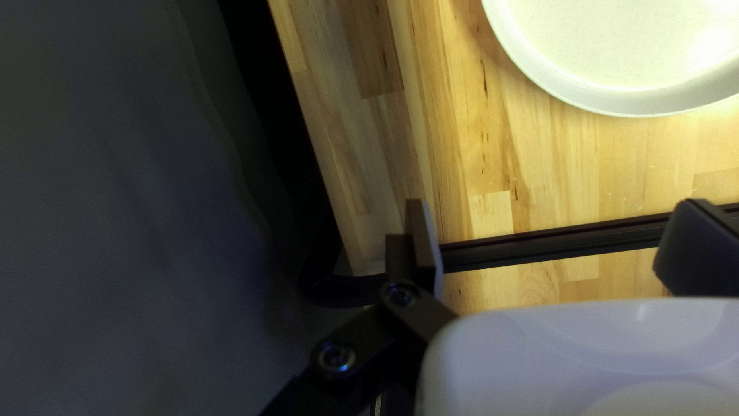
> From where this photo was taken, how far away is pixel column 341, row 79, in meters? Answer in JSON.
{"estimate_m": 0.329}
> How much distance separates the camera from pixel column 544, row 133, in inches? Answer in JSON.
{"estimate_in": 13.0}
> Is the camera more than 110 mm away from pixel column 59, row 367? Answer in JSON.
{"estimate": true}
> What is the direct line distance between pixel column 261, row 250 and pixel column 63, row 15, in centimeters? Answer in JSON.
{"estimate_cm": 25.6}
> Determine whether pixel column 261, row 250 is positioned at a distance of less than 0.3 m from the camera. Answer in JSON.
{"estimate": false}
